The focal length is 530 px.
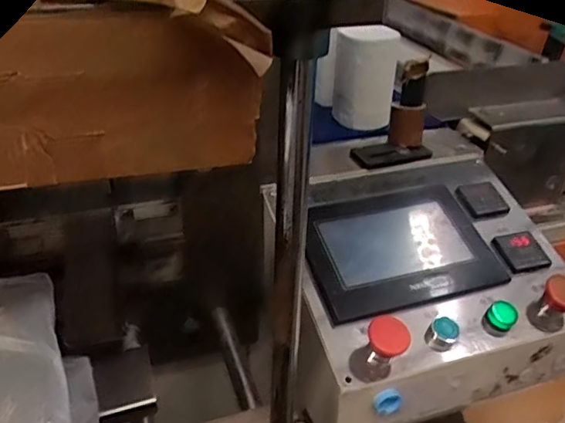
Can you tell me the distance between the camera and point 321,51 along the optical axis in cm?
28.4

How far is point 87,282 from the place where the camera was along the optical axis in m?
0.476

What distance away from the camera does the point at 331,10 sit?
0.805ft

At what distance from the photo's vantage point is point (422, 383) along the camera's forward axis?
511 mm

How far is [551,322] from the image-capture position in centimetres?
56.3

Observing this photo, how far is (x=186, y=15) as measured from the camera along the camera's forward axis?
0.694ft

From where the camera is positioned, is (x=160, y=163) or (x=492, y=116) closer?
(x=160, y=163)

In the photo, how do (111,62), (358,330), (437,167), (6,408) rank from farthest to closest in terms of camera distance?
(437,167)
(358,330)
(6,408)
(111,62)

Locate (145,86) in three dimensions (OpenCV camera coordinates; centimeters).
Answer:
(-5.9, -5.4, 23.0)

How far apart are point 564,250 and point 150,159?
84.3cm

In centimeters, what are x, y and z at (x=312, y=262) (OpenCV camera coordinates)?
(3.1, 5.3, 55.2)

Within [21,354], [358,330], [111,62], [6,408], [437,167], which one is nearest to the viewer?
[111,62]

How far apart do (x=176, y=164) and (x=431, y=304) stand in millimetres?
379

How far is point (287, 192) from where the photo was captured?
1.075 feet

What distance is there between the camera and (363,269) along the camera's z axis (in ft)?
1.872

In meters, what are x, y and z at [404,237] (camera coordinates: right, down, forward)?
(0.143, 0.030, 0.621)

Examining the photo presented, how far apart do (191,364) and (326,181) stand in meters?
0.318

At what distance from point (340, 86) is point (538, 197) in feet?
1.230

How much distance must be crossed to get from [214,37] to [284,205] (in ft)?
0.449

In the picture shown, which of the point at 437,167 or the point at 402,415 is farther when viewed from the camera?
the point at 437,167

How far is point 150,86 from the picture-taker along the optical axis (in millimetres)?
230

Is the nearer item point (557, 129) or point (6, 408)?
point (6, 408)

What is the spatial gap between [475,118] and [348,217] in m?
0.322
